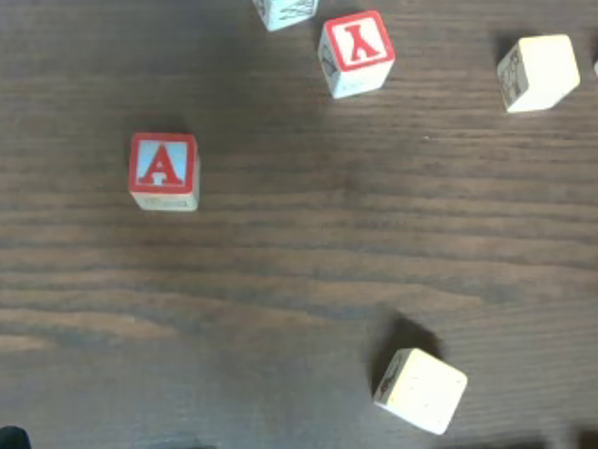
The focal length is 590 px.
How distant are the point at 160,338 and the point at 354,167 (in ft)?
0.446

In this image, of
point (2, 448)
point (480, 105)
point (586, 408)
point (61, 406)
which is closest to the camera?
point (2, 448)

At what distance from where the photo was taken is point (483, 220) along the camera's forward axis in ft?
1.051

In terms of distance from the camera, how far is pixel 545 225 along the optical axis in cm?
32.3

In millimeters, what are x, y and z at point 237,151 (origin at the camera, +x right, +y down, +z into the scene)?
(-33, -39, 317)

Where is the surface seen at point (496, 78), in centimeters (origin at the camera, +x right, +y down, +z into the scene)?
(11.5, -8.5, 34.2)

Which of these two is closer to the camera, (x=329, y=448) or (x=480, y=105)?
(x=329, y=448)

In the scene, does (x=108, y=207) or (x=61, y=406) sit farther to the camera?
(x=108, y=207)

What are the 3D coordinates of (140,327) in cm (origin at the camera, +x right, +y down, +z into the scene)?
(-7.9, 5.2, 29.0)

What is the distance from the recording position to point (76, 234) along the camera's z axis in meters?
0.298

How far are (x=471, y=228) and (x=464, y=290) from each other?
0.034 m

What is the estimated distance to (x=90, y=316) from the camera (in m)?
0.289

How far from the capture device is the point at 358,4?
34.5cm

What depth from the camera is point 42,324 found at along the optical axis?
286 mm

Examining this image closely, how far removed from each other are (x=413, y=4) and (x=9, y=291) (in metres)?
0.273

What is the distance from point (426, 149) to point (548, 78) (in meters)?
0.073

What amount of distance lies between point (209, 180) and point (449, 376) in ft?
0.514

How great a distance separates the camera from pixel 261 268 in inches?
11.91

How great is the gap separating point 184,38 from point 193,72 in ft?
0.069

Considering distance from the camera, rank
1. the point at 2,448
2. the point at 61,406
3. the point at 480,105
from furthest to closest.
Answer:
the point at 480,105, the point at 61,406, the point at 2,448

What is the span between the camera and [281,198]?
0.313 m

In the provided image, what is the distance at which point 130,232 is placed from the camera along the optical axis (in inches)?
11.85

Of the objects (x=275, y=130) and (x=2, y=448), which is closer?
(x=2, y=448)
